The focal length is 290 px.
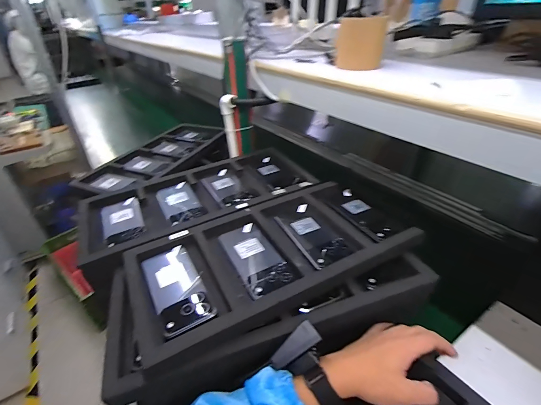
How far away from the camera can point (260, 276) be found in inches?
17.63

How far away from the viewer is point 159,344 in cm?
35.9

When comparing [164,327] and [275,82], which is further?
[275,82]

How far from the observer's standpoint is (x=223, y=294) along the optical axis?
1.400 ft

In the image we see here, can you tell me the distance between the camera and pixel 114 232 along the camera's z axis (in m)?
0.56

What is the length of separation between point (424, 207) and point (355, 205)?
1.286 ft

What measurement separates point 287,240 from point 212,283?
145 millimetres

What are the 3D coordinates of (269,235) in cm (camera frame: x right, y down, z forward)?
(-0.2, 5.9, 52.0)

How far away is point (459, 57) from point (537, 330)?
0.51 metres

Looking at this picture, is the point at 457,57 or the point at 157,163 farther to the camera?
the point at 157,163

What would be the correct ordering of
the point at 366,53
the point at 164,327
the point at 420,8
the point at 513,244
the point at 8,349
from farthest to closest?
the point at 8,349, the point at 420,8, the point at 513,244, the point at 366,53, the point at 164,327

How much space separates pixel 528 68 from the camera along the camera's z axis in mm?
495

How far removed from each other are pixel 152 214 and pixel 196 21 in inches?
94.22

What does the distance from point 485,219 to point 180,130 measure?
0.99m

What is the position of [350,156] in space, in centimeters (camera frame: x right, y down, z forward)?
(30.3, -17.6, 113.0)

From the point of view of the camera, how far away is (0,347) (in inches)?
48.29

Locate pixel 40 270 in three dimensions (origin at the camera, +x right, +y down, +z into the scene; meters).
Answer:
(-1.575, 0.468, 1.948)

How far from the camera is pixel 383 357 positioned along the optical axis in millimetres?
365

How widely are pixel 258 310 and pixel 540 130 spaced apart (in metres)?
0.36

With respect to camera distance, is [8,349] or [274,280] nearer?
[274,280]

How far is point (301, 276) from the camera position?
0.43 m

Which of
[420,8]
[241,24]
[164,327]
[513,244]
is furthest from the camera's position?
[420,8]

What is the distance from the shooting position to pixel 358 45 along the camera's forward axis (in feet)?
1.75
